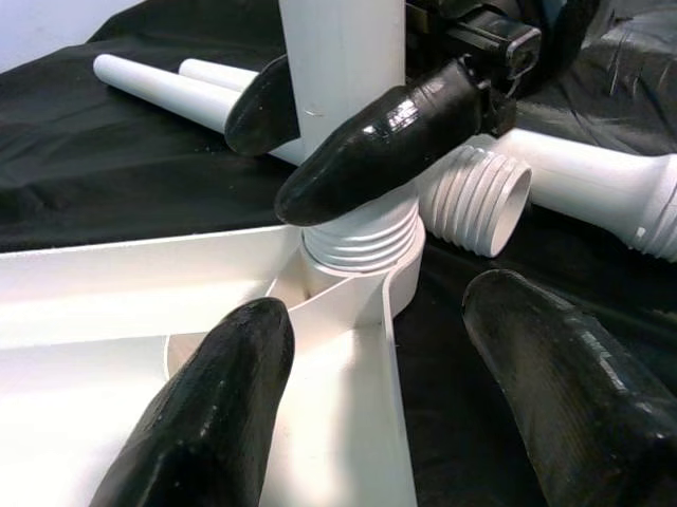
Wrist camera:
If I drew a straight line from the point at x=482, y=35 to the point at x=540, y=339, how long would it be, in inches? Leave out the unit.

3.8

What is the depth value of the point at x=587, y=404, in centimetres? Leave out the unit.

6.2

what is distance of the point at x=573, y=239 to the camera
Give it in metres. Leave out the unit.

0.237

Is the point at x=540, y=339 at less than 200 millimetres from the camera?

yes

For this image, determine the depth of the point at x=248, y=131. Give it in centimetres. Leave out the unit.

19.4

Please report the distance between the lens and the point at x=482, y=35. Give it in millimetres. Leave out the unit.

127

